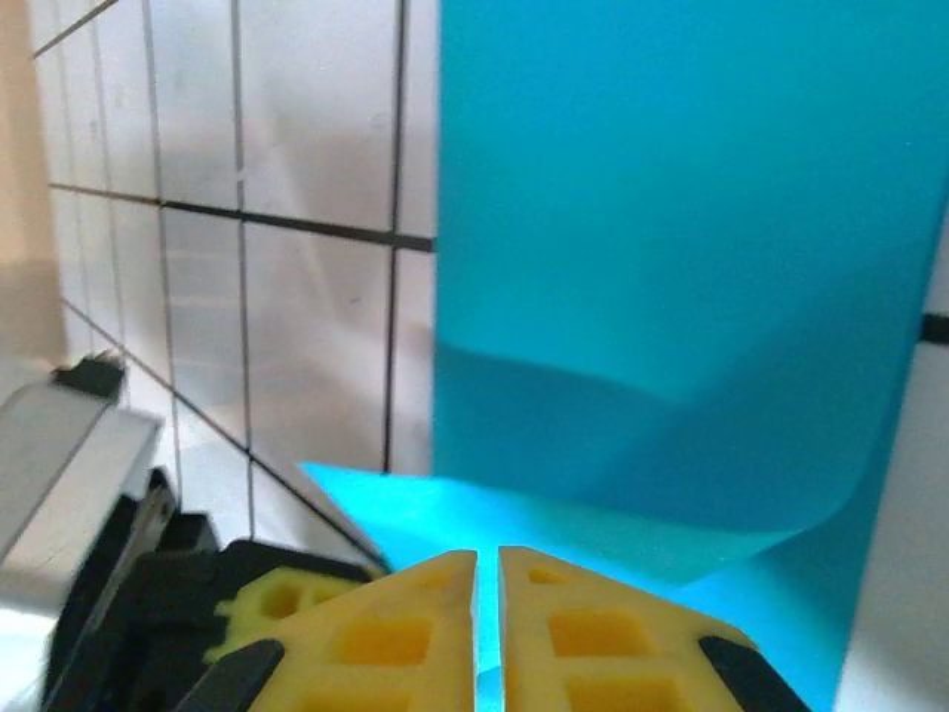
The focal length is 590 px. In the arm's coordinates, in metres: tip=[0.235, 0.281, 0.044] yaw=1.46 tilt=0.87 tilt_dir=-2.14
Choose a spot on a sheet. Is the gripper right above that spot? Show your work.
Sheet: pixel (668, 224)
Where the gripper would land: (608, 520)
Gap right in the image ~ 0.012 m
Gap up in the image ~ 0.056 m
Image right, in the arm's axes = (cos(yaw), sin(yaw)) = (cos(1.46), sin(1.46)) = (0.111, 0.994)
Image up, in the arm's axes = (-sin(yaw), cos(yaw)) = (-0.994, 0.111)
Move = gap right * image right + gap up * image up = 0.012 * (0.111, 0.994) + 0.056 * (-0.994, 0.111) = (-0.054, 0.018) m
Target = tip + move = (0.235, 0.281) + (-0.054, 0.018) = (0.181, 0.299) m
Length of the move = sqrt((-0.054)**2 + 0.018**2) = 0.057 m
Lined up (within 0.02 m)? 0.057 >= 0.02, so no
